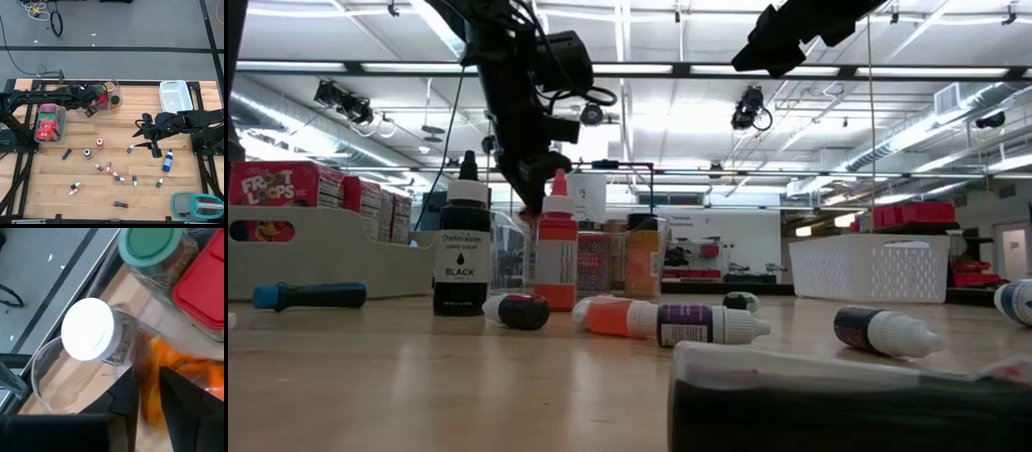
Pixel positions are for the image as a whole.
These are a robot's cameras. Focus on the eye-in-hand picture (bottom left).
Prompt: How far ahead of the fingertips, along the gripper's axis, is the white-lid jar @ (x=94, y=330) (cm)? A rough figure will do. Leave out the unit.
Response: 3

Prompt: Looking through the gripper camera, what's the vertical distance between the gripper's aim line and the green-lid jar @ (x=148, y=245) (cm)? A rough figure will do. Leave out the unit. Positive means up.
Response: +7

Prompt: In the left-right direction, how far is the white-lid jar @ (x=94, y=330) from the fingers (cm)? A rough figure will do. Leave out the unit. Count left as positive.
Response: +4

Prompt: What depth would a depth sensor at the camera report for the green-lid jar @ (x=148, y=245) (cm)? A rough figure will do. Leave out the unit.
Response: 13

